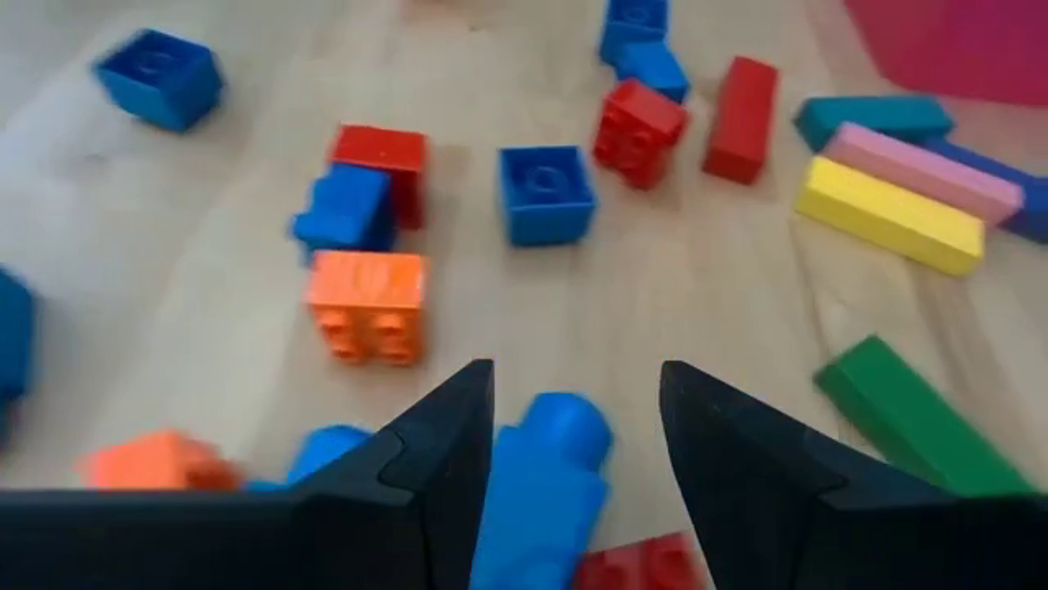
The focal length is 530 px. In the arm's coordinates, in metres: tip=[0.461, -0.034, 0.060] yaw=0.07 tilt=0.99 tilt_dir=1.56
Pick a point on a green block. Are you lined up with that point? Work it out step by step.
Green block: at (889, 402)
Where the gripper would land if lowered vertically: (553, 450)
Offset right in the image ≈ 0.112 m
Offset up in the image ≈ 0.025 m
Image right, in the arm's axes = (cos(yaw), sin(yaw)) = (cos(0.07), sin(0.07)) = (0.998, 0.070)
Image up, in the arm's axes = (-sin(yaw), cos(yaw)) = (-0.070, 0.998)
Move = offset right · image right + offset up · image up = 0.112 · (0.998, 0.070) + 0.025 · (-0.070, 0.998) = (0.110, 0.033) m
Target = tip + move = (0.461, -0.034) + (0.110, 0.033) = (0.571, -0.001) m
Distance to move = √(0.110² + 0.033²) = 0.115 m
Lined up (within 0.02 m)? 0.115 ≥ 0.02, so no
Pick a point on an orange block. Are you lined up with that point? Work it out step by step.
Orange block: at (365, 295)
Where the gripper would land if lowered vertically: (553, 450)
Offset right in the image ≈ -0.054 m
Offset up in the image ≈ 0.043 m
Image right, in the arm's axes = (cos(yaw), sin(yaw)) = (cos(0.07), sin(0.07)) = (0.998, 0.070)
Image up, in the arm's axes = (-sin(yaw), cos(yaw)) = (-0.070, 0.998)
Move = offset right · image right + offset up · image up = -0.054 · (0.998, 0.070) + 0.043 · (-0.070, 0.998) = (-0.057, 0.039) m
Target = tip + move = (0.461, -0.034) + (-0.057, 0.039) = (0.404, 0.005) m
Distance to move = √((-0.057)² + 0.039²) = 0.069 m
Lined up (within 0.02 m)? 0.069 ≥ 0.02, so no
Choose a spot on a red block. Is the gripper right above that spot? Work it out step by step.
Red block: at (740, 131)
Where the gripper would land if lowered vertically: (553, 450)
Offset right in the image ≈ 0.089 m
Offset up in the image ≈ 0.151 m
Image right, in the arm's axes = (cos(yaw), sin(yaw)) = (cos(0.07), sin(0.07)) = (0.998, 0.070)
Image up, in the arm's axes = (-sin(yaw), cos(yaw)) = (-0.070, 0.998)
Move = offset right · image right + offset up · image up = 0.089 · (0.998, 0.070) + 0.151 · (-0.070, 0.998) = (0.078, 0.157) m
Target = tip + move = (0.461, -0.034) + (0.078, 0.157) = (0.539, 0.123) m
Distance to move = √(0.078² + 0.157²) = 0.175 m
Lined up (within 0.02 m)? 0.175 ≥ 0.02, so no
